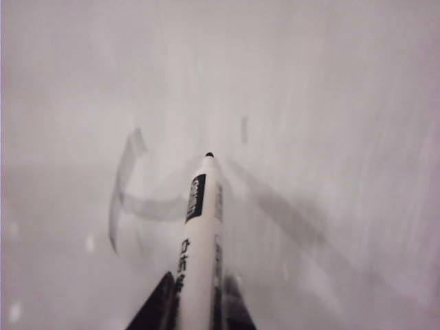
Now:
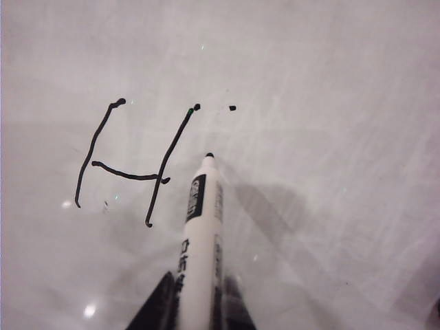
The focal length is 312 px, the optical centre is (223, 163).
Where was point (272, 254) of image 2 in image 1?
[302, 262]
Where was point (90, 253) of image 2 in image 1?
[125, 282]
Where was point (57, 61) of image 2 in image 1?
[75, 105]
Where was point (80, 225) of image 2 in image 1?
[112, 256]
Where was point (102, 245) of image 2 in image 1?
[136, 273]
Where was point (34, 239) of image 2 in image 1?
[70, 275]
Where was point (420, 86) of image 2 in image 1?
[422, 81]
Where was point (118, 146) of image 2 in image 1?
[140, 176]
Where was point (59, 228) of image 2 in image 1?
[93, 262]
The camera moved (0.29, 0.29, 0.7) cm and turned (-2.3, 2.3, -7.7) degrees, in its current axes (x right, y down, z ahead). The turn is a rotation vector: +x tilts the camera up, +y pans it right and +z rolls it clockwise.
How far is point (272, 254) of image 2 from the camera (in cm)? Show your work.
Same point in image 1: (302, 262)
Lens distortion: small
With the camera's turn undone = (302, 262) rotated by (2.3, -2.3, 7.7) degrees = (275, 256)
Shift in x = 275 - 272 = 3 px, too small to triangulate
Depth: about 18.5 cm
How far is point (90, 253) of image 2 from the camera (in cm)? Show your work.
Same point in image 1: (125, 282)
Lens distortion: small
With the camera's turn undone = (125, 282) rotated by (2.3, -2.3, 7.7) degrees = (98, 255)
Shift in x = 98 - 90 = 8 px, too small to triangulate
Depth: about 22.0 cm
